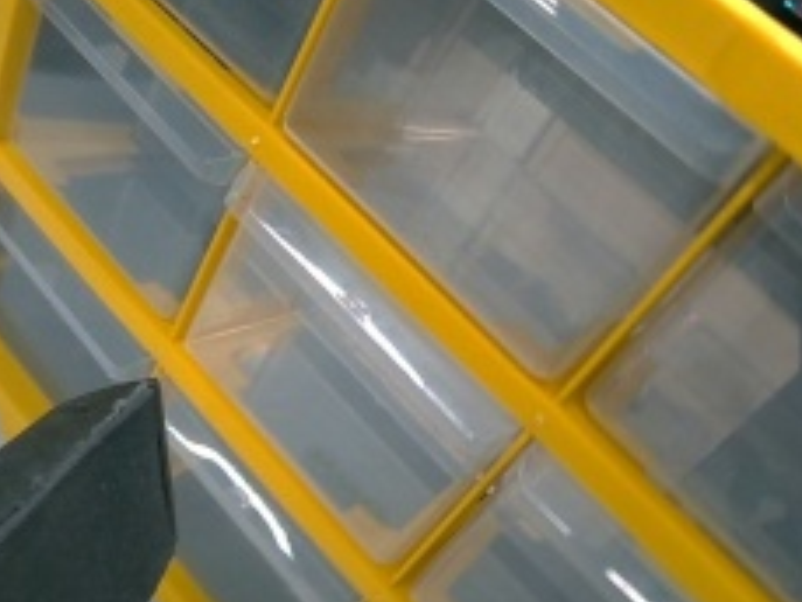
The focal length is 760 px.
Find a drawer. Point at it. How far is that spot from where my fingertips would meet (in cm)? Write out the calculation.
Where the fingertips would meet: pixel (503, 408), depth ≈ 11.2 cm
Drawer: pixel (541, 155), depth ≈ 19.1 cm
Forward = object depth − fingertip depth = 19.1 − 11.2 = 7.9 cm
Right of the fingertips ≈ 1.6 cm
Down from the fingertips ≈ -5.9 cm
Straight-line distance = √(forward² + right² + down²) = √(7.9² + 1.6² + (-5.9)²) = 10.0 cm
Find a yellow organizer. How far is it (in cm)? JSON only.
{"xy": [520, 274], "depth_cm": 20.3}
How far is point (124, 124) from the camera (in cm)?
26.9
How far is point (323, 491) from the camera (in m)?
0.262
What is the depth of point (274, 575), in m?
0.295
